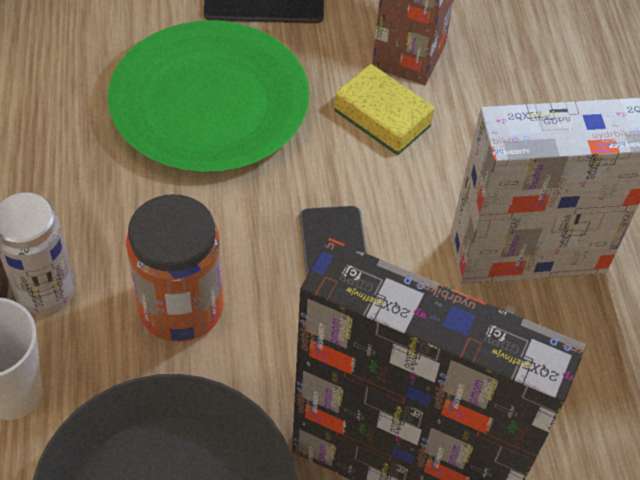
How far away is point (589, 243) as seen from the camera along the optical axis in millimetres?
1147

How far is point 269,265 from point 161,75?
0.977 feet

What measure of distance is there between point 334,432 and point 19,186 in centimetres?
48.5

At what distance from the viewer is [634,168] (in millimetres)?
1046

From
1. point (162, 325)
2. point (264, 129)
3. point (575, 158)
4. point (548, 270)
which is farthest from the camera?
point (264, 129)

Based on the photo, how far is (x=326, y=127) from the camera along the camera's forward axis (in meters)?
1.303

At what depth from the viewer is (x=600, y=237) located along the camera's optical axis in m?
1.140

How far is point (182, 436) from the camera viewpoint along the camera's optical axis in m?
1.071

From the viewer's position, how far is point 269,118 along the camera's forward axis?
4.258 feet

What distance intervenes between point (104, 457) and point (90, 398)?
67 mm

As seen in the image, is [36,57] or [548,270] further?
[36,57]

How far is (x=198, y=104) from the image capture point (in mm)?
1309

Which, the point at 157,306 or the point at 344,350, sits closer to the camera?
the point at 344,350

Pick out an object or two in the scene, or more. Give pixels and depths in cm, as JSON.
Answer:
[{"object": "plate", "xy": [208, 95], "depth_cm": 131.8}, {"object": "jar", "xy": [35, 253], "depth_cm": 105.1}]

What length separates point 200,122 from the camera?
1.294m

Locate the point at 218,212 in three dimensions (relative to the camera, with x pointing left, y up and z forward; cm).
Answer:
(11.2, 3.0, 122.7)

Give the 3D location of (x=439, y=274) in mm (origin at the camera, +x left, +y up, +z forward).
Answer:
(-128, -37, 1193)
